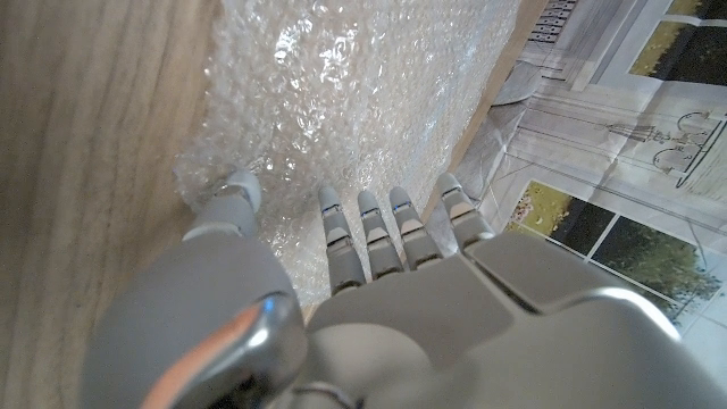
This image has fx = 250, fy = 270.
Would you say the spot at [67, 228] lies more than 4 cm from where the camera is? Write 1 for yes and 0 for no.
1
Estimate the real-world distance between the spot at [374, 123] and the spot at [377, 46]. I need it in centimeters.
Somewhere around 5 cm.
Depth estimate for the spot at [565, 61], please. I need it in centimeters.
45 cm from the camera.
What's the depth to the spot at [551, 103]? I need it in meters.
Around 0.46 m.
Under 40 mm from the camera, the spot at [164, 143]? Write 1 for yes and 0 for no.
0
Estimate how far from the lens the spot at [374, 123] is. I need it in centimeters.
Roughly 21 cm.
